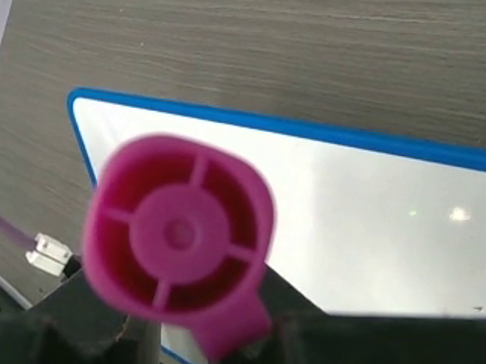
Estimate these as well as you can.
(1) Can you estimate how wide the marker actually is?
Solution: Probably around 2.0 centimetres.
